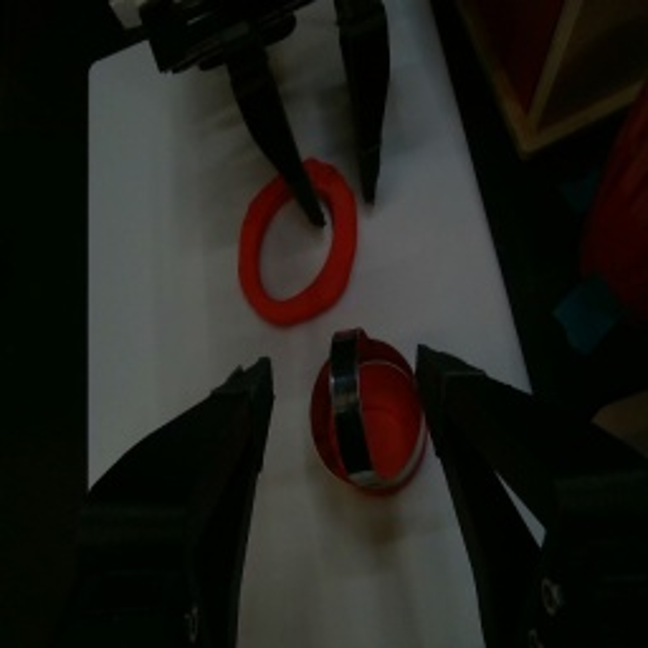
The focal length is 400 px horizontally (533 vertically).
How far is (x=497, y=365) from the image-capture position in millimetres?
207

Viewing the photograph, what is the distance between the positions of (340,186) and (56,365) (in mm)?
207

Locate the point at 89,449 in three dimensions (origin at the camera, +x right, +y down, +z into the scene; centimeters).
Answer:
(-14.4, 5.8, 24.4)

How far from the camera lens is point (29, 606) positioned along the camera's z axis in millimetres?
229

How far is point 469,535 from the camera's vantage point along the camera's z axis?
0.108 m

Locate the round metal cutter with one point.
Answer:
(360, 426)

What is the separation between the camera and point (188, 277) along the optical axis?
25.7cm

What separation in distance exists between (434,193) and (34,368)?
0.903 feet

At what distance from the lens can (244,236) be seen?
0.247 meters

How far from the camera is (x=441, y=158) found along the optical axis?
239 millimetres

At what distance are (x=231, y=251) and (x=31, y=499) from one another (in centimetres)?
17.0

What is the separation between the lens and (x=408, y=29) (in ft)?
0.868

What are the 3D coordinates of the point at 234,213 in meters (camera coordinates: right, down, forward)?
(-0.057, -0.055, 0.260)

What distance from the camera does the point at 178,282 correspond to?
25.8cm

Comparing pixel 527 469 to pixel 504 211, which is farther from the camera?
pixel 504 211

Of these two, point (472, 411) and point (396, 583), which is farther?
point (396, 583)

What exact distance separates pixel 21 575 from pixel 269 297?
19.3 cm
